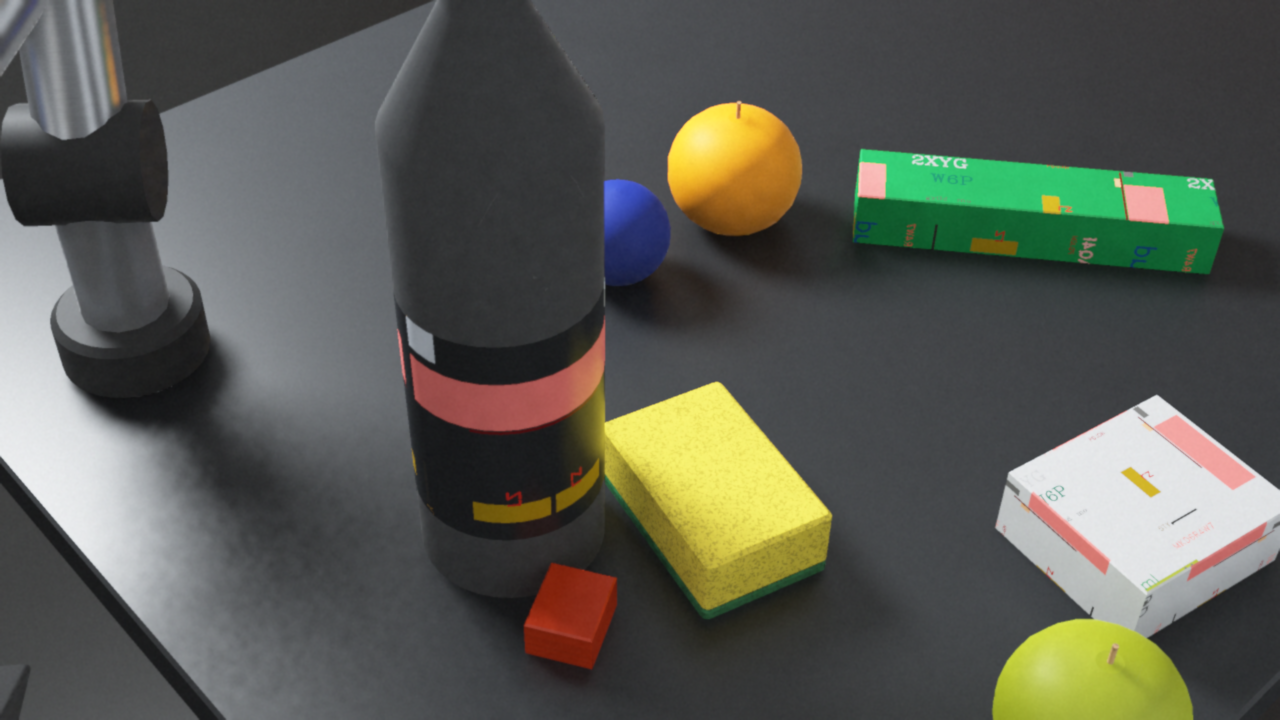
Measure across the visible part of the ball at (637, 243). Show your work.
True span ≈ 5.4 cm
Endpoints: (636, 183), (638, 281)
Span in pixels = √((638 - 636)² + (281 - 183)²) = 98 px
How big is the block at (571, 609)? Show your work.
True span ≈ 4.2 cm
Endpoints: (559, 660), (581, 570)
Span in pixels = √((581 - 559)² + (660 - 570)²) = 93 px
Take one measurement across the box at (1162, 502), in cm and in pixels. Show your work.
True span ≈ 10.7 cm
Endpoints: (1046, 574), (1237, 458)
Span in pixels = √((1237 - 1046)² + (574 - 458)²) = 223 px
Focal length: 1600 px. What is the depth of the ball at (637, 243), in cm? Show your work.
Depth = focal length × true span / span in pixels = 1600 × 5.4 / 98 = 88.2 cm
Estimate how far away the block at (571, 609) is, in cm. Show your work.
Depth = focal length × true span / span in pixels = 1600 × 4.2 / 93 = 72.3 cm
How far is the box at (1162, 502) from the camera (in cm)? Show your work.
Depth = focal length × true span / span in pixels = 1600 × 10.7 / 223 = 76.8 cm
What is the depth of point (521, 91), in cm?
57.9
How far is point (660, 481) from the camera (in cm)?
74.3
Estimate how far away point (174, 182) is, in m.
0.976
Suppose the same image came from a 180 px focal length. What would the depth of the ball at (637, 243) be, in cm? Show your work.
Depth = focal length × true span / span in pixels = 180 × 5.4 / 98 = 9.9 cm
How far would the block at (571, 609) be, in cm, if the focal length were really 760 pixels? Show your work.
Depth = focal length × true span / span in pixels = 760 × 4.2 / 93 = 34.3 cm
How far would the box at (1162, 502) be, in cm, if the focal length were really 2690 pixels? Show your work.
Depth = focal length × true span / span in pixels = 2690 × 10.7 / 223 = 129.1 cm
